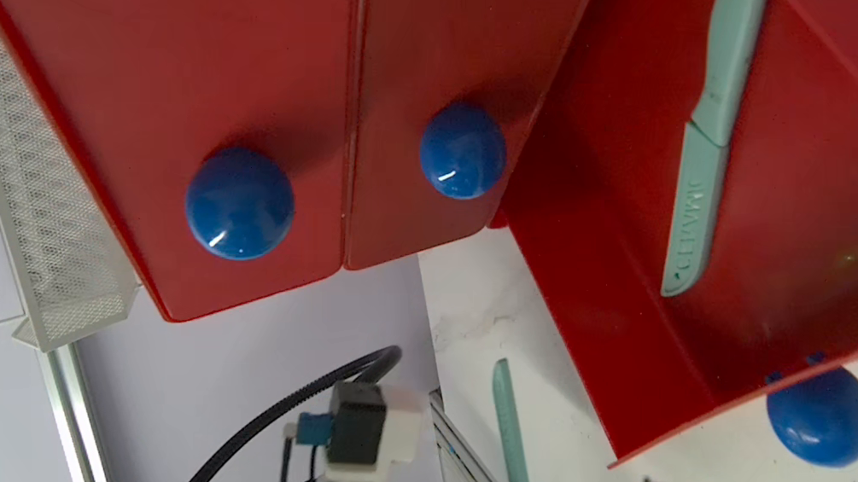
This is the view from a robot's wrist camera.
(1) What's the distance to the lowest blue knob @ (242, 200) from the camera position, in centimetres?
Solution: 16.5 cm.
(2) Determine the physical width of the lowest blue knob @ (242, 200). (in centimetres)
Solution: 3.0 cm.
